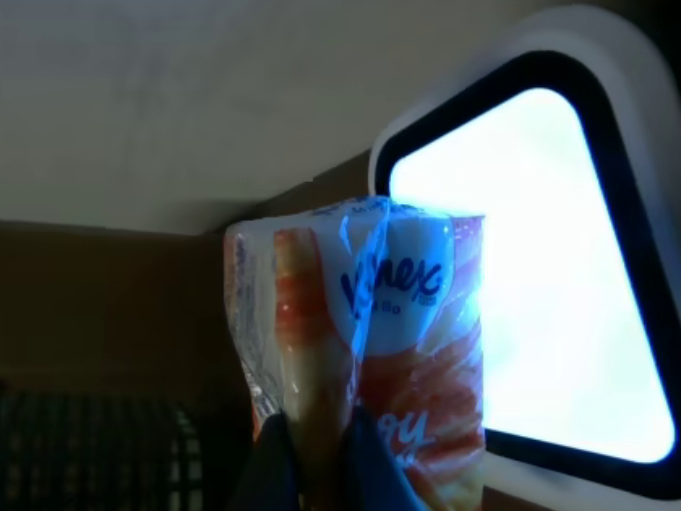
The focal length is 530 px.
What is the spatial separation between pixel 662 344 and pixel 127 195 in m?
0.552

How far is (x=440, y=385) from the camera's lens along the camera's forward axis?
0.101m

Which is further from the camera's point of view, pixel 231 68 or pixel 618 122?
pixel 231 68

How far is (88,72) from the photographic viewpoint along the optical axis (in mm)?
239

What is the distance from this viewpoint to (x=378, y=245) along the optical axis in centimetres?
9.1

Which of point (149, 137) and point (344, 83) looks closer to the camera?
point (344, 83)

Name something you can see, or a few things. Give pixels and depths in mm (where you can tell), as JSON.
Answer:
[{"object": "tissue pack", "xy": [360, 325], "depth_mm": 89}, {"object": "lit scanner window", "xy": [556, 252]}]

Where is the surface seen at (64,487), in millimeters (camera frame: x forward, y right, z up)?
(442, -243, -204)

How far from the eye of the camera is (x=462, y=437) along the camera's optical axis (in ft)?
0.345

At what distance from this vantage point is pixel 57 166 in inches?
17.13

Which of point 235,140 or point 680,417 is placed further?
point 235,140

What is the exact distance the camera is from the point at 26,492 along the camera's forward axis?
42.6 centimetres

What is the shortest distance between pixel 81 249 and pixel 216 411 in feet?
1.318

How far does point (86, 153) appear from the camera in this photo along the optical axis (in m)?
0.389

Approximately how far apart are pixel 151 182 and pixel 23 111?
0.189m

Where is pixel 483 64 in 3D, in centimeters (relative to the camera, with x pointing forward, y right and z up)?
(10.7, 2.8, 3.8)

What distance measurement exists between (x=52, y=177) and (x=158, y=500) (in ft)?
1.046

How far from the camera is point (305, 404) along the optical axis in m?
0.083
